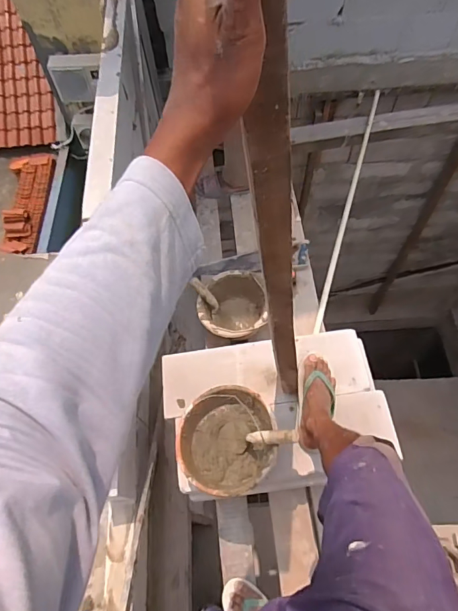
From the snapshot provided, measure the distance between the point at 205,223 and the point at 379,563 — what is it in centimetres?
153.4

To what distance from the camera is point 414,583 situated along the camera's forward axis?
0.52 metres

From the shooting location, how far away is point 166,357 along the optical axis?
1.30 meters

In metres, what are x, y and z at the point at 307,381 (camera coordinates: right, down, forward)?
(0.215, 0.210, 1.181)

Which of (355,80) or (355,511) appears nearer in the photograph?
(355,511)

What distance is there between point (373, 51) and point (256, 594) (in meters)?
2.54

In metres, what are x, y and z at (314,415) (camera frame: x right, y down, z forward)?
(0.216, 0.278, 1.081)

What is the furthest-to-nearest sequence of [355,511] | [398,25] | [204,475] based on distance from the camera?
[398,25]
[204,475]
[355,511]

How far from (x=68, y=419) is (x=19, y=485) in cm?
4.0

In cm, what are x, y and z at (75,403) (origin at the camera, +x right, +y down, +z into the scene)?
(-8.6, 5.5, 24.1)

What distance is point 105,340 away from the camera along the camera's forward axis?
0.847ft

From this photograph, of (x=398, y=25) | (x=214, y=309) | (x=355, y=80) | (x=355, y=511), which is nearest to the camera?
(x=355, y=511)

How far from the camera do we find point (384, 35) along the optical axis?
2238 millimetres

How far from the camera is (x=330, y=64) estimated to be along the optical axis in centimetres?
235.0

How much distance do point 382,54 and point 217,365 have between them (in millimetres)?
2043

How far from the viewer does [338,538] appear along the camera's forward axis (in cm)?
60.9

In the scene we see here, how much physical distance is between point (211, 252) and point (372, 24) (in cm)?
150.4

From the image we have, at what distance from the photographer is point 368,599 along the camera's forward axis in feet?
1.69

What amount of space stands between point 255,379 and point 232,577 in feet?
1.85

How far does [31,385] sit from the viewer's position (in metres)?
0.23

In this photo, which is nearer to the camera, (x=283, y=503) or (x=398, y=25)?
(x=283, y=503)

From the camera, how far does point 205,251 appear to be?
5.895 ft

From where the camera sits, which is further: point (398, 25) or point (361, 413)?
point (398, 25)
